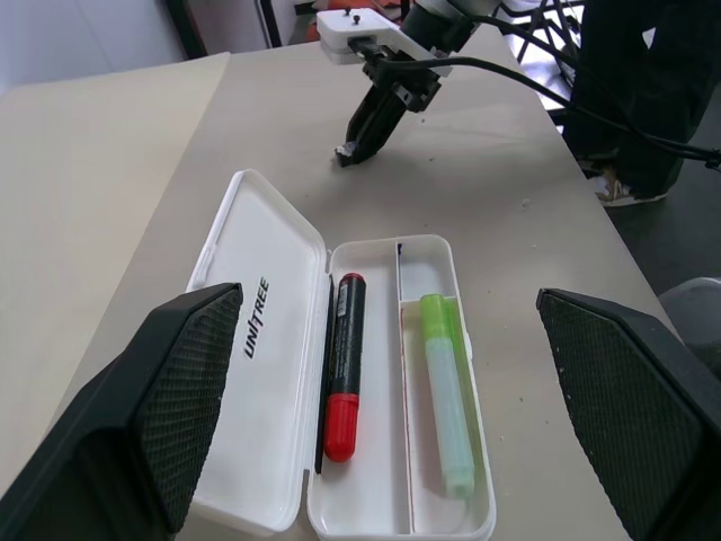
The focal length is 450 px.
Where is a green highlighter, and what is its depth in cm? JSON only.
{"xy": [452, 428], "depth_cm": 22.3}
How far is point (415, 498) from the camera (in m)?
0.208
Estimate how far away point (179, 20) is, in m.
0.994
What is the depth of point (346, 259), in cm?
32.3
